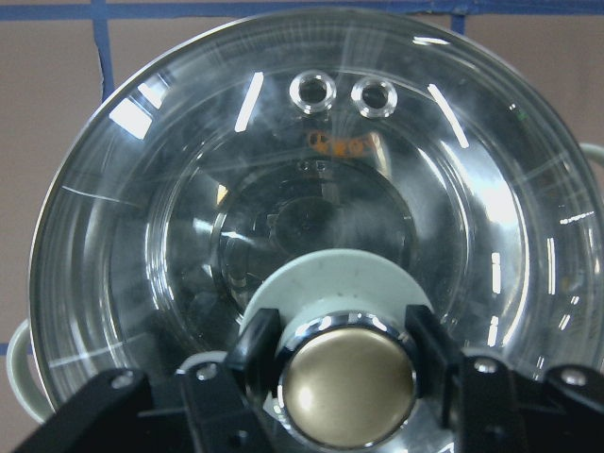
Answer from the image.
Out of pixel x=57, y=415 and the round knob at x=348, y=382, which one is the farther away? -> round knob at x=348, y=382
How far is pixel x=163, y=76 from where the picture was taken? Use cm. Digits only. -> 16.7
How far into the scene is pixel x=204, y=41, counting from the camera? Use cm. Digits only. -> 16.5
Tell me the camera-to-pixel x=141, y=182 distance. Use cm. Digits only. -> 18.3
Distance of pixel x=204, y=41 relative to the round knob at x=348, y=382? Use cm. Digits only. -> 13.0
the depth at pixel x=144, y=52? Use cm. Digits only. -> 29.4
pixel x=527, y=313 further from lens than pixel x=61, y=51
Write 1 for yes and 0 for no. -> 0
